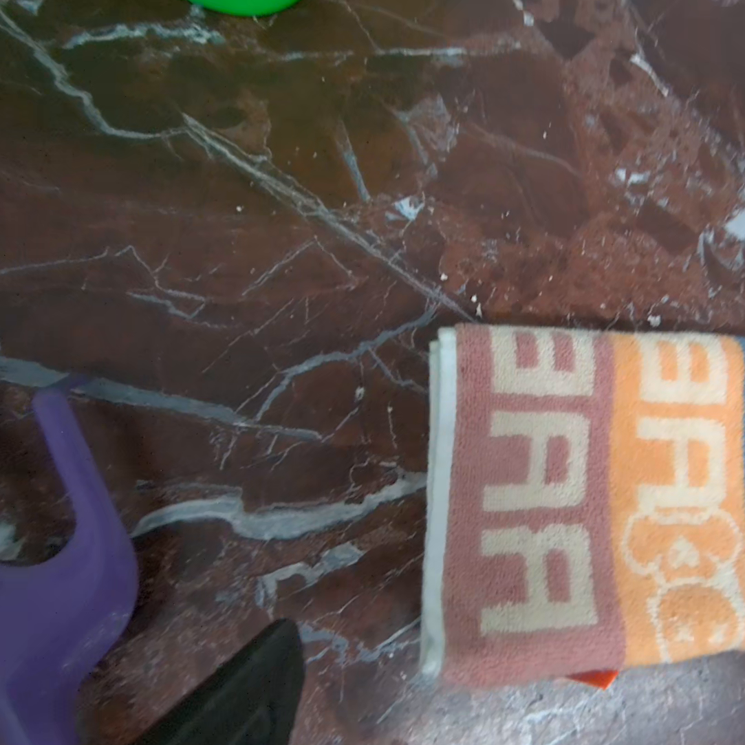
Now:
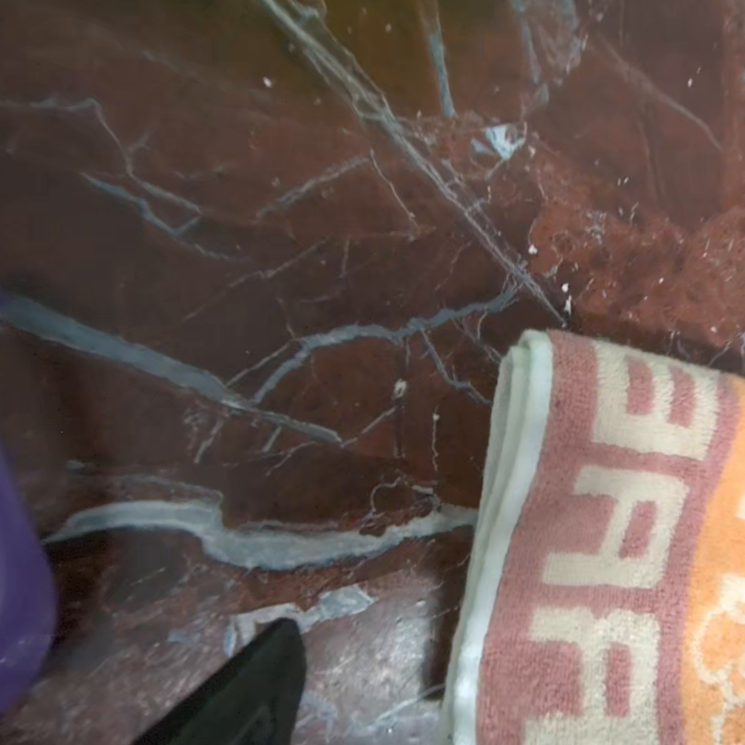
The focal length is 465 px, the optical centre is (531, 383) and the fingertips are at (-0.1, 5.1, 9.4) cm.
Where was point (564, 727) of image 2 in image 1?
[513, 611]
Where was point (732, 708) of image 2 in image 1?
[666, 592]
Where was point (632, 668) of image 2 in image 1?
[569, 566]
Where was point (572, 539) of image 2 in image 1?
[501, 474]
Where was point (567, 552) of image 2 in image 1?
[499, 484]
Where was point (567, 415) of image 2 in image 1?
[470, 376]
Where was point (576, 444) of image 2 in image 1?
[482, 396]
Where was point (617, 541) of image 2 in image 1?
[541, 472]
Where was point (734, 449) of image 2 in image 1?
[617, 383]
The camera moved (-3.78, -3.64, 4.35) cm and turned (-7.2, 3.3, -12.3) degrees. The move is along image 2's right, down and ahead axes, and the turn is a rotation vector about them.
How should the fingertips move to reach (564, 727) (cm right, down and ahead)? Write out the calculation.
Same point in image 1: (513, 611)
Lens distortion: small
Corrected for the turn = (513, 611) rotated by (7.2, -3.3, 12.3) degrees = (448, 533)
Shift in y = 533 - 727 = -194 px
Pixels from centre = 533 - 383 = 150 px
Depth = (focal length × move down - pixels from centre × move ahead) / shift = (465 × (-3.64) - 150 × 4.35) / (-194) = (-1692.6 - 652.5) / (-194) = -2345.1 / (-194) = 12.1 cm
Right of the camera ≈ 0.9 cm
Down from the camera ≈ 8.4 cm
Offset = (right, down, depth) - fingertips = (0.9, 8.4, 12.1) - (-0.1, 5.1, 9.4) = (1.0, 3.3, 2.7) cm
Between the fingers? no
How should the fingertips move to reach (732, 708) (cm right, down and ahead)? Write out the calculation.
Same point in image 1: (666, 592)
Lens distortion: small
Corrected for the turn = (666, 592) rotated by (7.2, -3.3, 12.3) degrees = (593, 543)
Shift in y = 543 - 708 = -165 px
Pixels from centre = 543 - 383 = 160 px
Depth = (focal length × move down - pixels from centre × move ahead) / shift = (465 × (-3.64) - 160 × 4.35) / (-165) = (-1692.6 - 696) / (-165) = -2388.6 / (-165) = 14.5 cm
Right of the camera ≈ 6.3 cm
Down from the camera ≈ 9.5 cm
Offset = (right, down, depth) - fingertips = (6.3, 9.5, 14.5) - (-0.1, 5.1, 9.4) = (6.4, 4.4, 5.1) cm
Between the fingers? no
